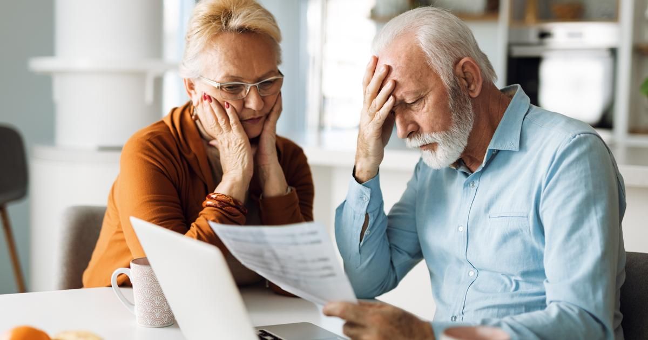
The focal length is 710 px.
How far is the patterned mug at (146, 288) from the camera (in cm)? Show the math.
Edges: (131, 260), (161, 327)
Real size ≈ 12.3 cm
Size in the image = √((161 − 131)² + (327 − 260)²) = 73 px
Distance from the camera = focal length × real size ÷ size in the image = 710 × 12.3 ÷ 73 = 119.6 cm
